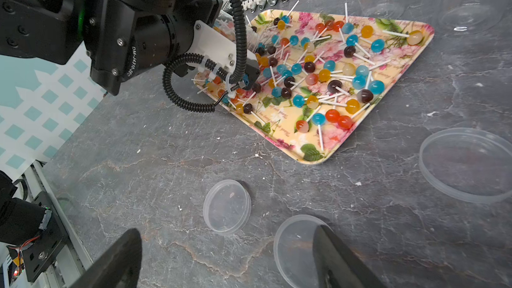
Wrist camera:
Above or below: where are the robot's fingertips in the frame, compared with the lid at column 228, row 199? below
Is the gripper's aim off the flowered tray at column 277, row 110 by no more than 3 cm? no
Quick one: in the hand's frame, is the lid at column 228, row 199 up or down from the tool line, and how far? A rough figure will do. down: 10 cm
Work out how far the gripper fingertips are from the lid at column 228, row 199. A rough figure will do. around 16 cm
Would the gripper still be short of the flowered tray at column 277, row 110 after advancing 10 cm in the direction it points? yes
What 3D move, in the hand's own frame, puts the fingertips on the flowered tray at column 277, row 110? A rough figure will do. right: 7 cm, then down: 3 cm, then forward: 21 cm
